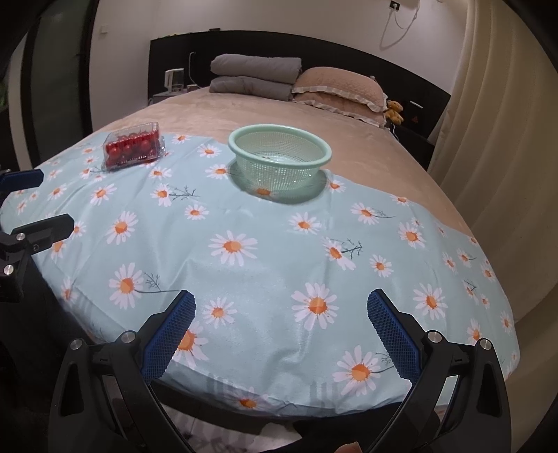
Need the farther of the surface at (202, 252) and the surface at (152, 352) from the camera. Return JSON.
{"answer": "surface at (202, 252)"}
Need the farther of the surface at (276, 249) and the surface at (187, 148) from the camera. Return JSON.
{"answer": "surface at (187, 148)"}
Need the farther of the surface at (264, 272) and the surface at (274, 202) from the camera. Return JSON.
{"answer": "surface at (274, 202)"}
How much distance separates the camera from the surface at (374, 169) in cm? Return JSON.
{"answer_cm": 58.5}
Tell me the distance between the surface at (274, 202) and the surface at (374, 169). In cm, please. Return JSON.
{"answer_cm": 38.8}
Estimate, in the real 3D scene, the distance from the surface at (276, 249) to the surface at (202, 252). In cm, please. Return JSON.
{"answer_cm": 10.0}
